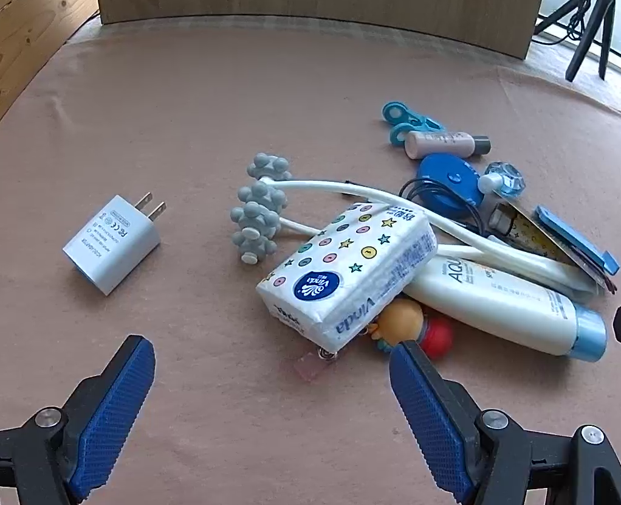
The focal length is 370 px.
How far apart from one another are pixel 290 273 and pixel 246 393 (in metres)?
0.062

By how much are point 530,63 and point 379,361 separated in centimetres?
45.2

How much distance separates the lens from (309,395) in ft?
0.566

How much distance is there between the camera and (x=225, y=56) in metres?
0.311

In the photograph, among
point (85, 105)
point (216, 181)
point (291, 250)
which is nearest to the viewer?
point (291, 250)

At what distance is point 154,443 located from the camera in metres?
0.151

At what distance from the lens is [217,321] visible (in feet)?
0.612

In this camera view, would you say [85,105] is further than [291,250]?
Yes

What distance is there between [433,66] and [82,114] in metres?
0.336

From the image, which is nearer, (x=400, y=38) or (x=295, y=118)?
(x=295, y=118)

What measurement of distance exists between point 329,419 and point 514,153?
260mm

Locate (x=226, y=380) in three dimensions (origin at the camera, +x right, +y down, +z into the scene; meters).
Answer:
(-0.040, 0.063, 0.172)

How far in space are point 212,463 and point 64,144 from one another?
25.3cm

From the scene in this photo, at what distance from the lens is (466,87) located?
321 mm

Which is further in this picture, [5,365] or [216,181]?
[216,181]

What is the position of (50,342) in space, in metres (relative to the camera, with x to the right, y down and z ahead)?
(-0.142, 0.052, 0.166)

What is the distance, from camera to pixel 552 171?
27.6cm

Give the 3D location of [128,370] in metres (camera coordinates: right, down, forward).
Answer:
(-0.048, 0.032, 0.088)

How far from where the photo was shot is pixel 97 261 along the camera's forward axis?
17.1cm

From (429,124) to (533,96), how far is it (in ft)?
0.610

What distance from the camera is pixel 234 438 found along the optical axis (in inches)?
6.22

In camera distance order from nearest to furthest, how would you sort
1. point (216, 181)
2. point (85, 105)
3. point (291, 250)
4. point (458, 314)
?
point (458, 314) → point (291, 250) → point (216, 181) → point (85, 105)

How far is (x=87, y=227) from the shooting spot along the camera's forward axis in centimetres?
18.0
